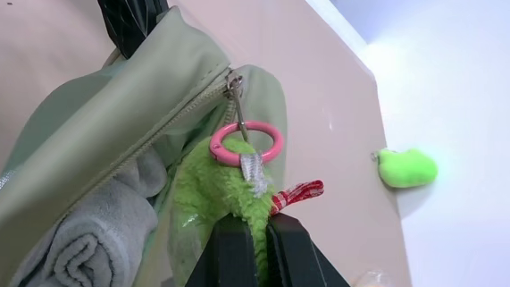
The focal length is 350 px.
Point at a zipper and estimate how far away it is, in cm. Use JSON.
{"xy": [227, 86], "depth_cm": 10.9}
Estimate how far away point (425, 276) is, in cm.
55.9
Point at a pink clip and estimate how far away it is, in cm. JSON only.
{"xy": [225, 156], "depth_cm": 9.5}
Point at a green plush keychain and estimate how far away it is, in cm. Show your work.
Location: (412, 168)
Endpoints: (406, 151), (406, 187)
Span in pixels = 187 - 151 = 36 px
True span ≈ 6.4 cm
Depth = focal length × true span / span in pixels = 350 × 6.4 / 36 = 62.2 cm
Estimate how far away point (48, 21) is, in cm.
28.1
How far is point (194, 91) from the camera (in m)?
0.11
